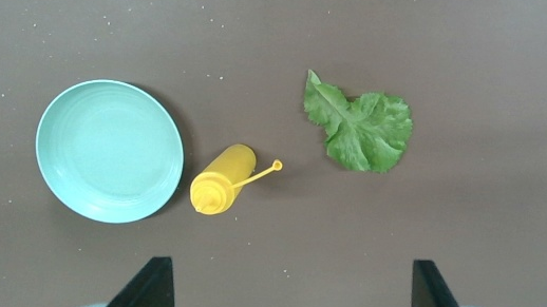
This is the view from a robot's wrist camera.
The up/down move of the end effector in its own frame that lines it up with the green lettuce leaf is 3 millimeters up.
Lining my fingers up with the green lettuce leaf takes a sideways move of 76 millimeters right.
The yellow squeeze bottle is located 276 millimeters from the end effector's fingertips.
